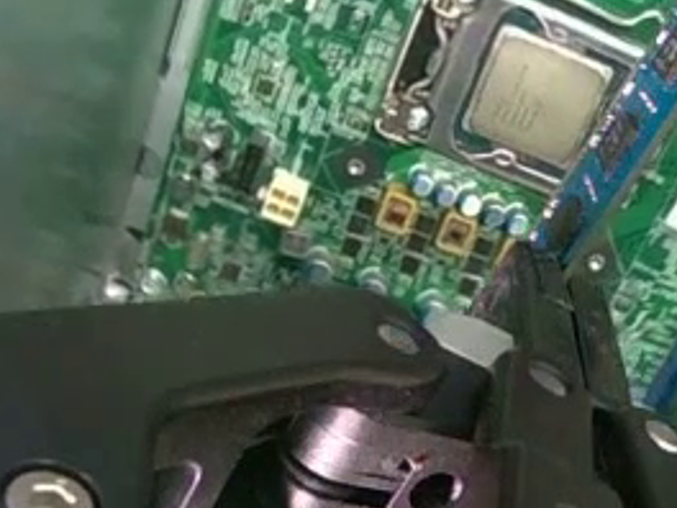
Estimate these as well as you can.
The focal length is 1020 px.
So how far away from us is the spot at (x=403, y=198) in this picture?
28.7 cm
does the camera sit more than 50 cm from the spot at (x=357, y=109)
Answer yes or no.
no
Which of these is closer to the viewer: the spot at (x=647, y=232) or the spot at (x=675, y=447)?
the spot at (x=675, y=447)
